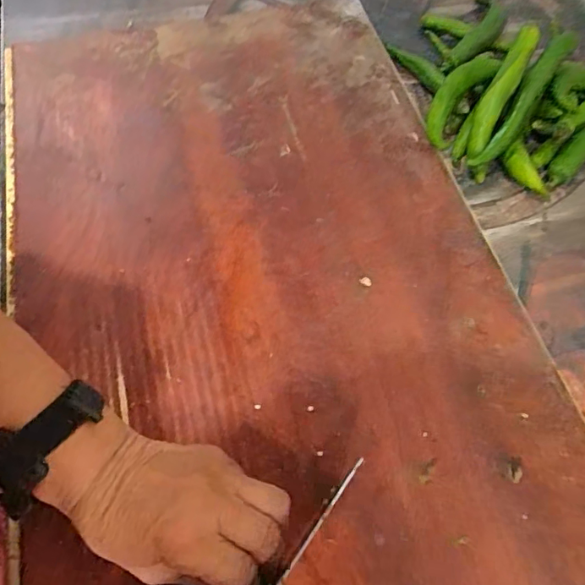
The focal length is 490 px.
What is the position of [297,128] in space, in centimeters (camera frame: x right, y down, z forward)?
(0.5, -16.8, 50.3)

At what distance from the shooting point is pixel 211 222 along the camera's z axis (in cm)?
44.2

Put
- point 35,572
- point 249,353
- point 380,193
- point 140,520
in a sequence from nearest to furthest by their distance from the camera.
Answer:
point 140,520 → point 35,572 → point 249,353 → point 380,193

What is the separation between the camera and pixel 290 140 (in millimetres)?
495

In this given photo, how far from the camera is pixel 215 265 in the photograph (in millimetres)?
420

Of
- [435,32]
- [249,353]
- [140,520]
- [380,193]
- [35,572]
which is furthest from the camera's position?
[435,32]

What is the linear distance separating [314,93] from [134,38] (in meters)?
0.21

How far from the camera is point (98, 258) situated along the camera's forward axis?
423 millimetres

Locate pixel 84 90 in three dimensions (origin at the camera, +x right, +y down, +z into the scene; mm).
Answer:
(-221, -215, 523)

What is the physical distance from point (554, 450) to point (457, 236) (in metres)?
0.19

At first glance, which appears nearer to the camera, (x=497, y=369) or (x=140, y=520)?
(x=140, y=520)

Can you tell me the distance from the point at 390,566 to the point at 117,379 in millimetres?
230

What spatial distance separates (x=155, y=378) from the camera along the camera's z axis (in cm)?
37.0

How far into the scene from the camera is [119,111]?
51.0 cm

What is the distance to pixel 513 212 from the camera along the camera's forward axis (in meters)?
0.48

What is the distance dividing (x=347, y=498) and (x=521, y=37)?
478 millimetres

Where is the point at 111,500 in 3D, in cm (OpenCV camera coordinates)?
(-9.9, 11.4, 26.9)

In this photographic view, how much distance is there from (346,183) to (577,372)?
261mm

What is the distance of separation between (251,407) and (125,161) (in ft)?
0.90

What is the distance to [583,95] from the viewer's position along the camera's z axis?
0.53m

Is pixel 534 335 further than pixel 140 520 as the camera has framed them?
Yes

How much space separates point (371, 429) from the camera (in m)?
0.36
